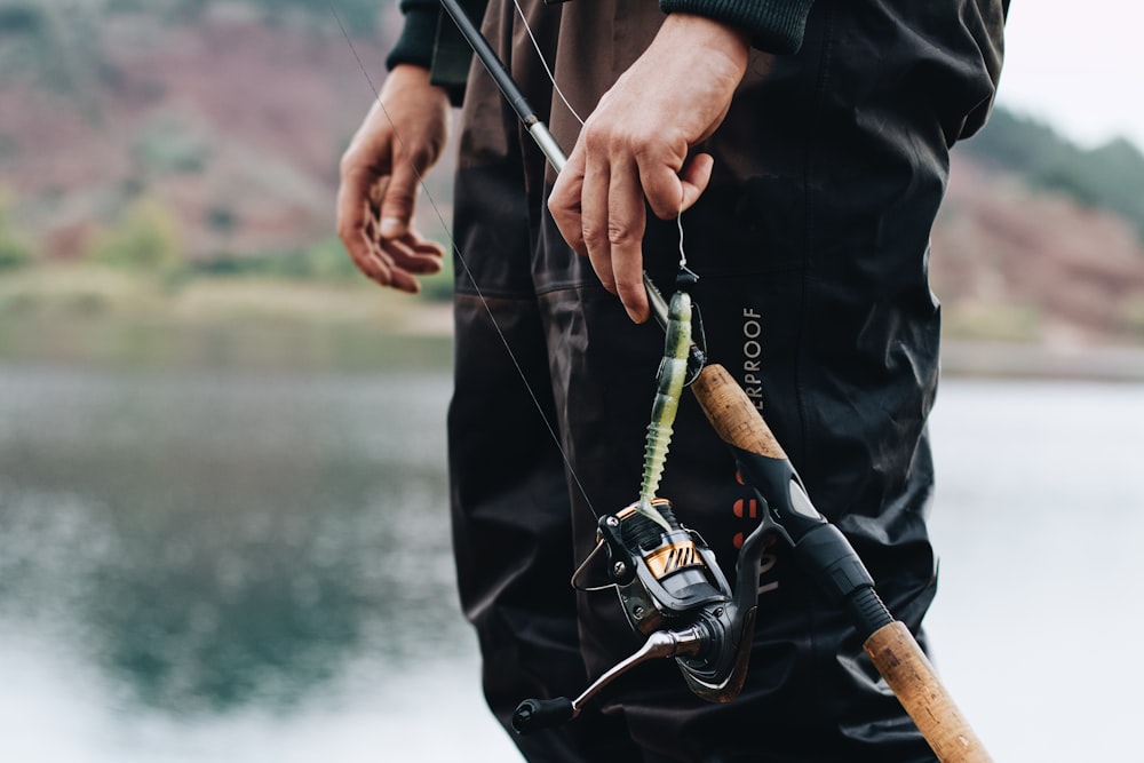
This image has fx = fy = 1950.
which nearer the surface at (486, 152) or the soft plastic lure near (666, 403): The soft plastic lure near (666, 403).
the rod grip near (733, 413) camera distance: 90.7 cm.
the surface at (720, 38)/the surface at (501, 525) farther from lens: The surface at (501, 525).
